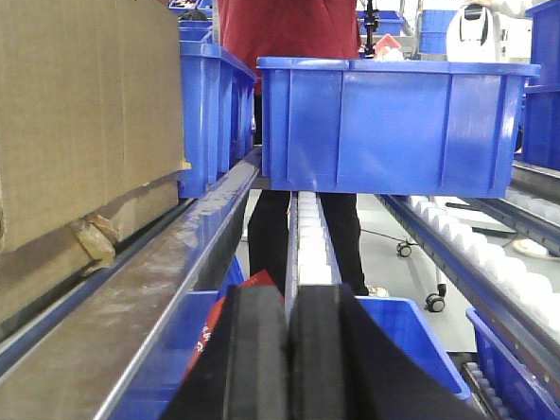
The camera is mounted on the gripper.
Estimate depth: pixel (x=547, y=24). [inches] 34.6 inches.
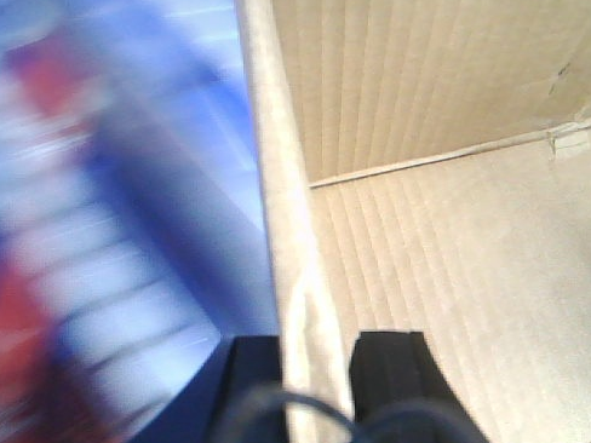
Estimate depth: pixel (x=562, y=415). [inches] 10.8 inches.
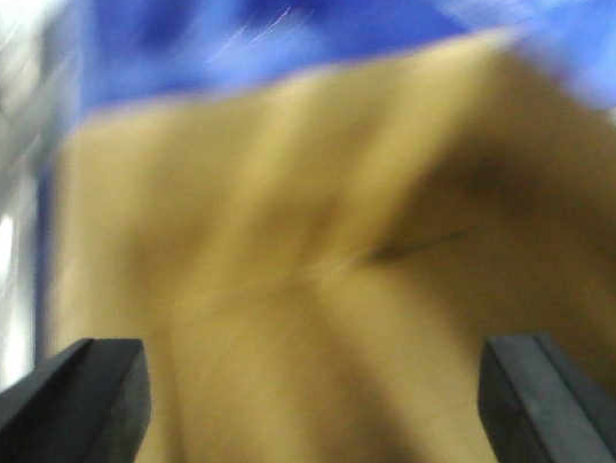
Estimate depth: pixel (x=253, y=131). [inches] 13.5 inches.
